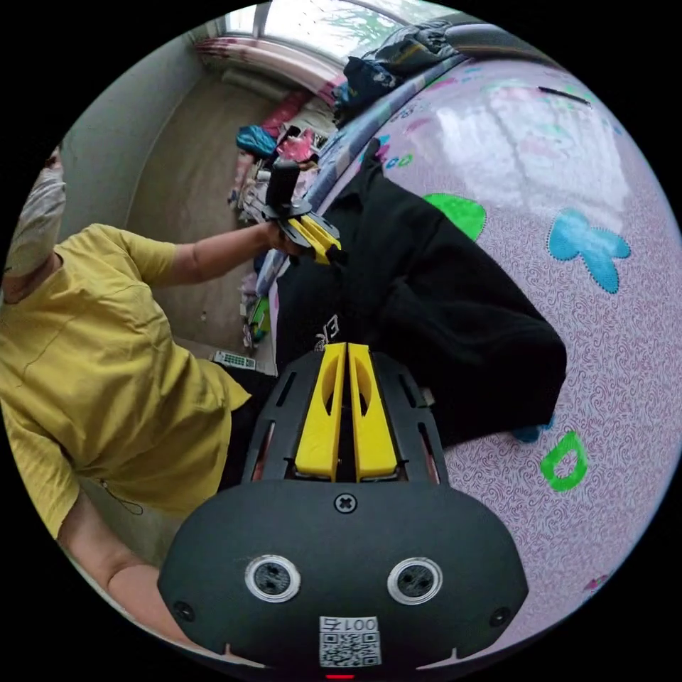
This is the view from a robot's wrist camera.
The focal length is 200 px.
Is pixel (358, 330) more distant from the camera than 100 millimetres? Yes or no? Yes.
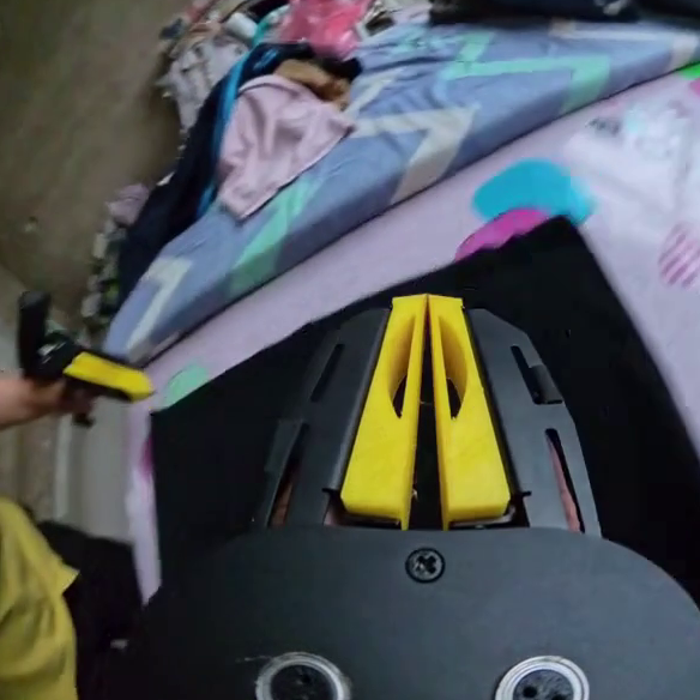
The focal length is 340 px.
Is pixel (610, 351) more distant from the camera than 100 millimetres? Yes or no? Yes.
